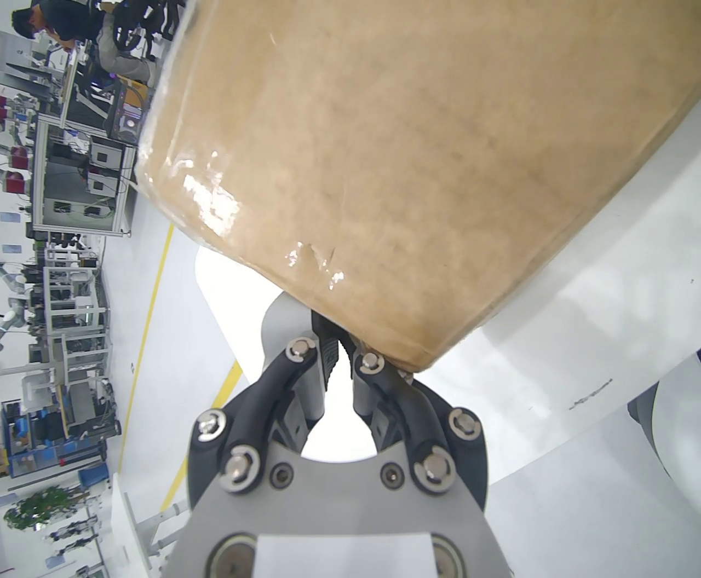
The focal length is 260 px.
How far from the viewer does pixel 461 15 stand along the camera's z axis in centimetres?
5.8

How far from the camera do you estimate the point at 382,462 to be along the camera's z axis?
6.1 centimetres

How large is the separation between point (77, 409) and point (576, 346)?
18.374ft

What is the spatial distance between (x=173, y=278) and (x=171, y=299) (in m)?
0.183

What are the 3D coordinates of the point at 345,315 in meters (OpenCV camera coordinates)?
(0.002, 0.008, 0.087)

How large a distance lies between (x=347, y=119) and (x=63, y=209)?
3.744 m

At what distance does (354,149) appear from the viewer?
7.5 centimetres

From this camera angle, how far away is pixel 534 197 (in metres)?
0.066

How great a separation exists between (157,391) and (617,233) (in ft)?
10.711

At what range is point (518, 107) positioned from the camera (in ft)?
0.199

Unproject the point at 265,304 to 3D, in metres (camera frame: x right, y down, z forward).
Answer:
(-0.120, 0.020, 0.420)

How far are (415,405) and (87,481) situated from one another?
676.5 centimetres

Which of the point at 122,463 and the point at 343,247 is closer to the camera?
the point at 343,247

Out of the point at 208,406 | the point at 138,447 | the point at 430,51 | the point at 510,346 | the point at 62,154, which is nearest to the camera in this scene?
the point at 430,51

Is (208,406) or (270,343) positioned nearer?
(270,343)

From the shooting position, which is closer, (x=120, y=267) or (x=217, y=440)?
(x=217, y=440)

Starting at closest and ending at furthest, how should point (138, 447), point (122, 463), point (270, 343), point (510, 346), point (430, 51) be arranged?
point (430, 51) < point (270, 343) < point (510, 346) < point (138, 447) < point (122, 463)

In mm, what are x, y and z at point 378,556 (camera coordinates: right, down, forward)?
(7, 52, 48)

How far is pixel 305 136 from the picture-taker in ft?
0.248

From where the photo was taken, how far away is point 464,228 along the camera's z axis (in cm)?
7.3

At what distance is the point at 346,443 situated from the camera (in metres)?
0.328

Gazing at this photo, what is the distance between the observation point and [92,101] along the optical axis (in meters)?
2.012

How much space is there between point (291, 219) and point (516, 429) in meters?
0.250
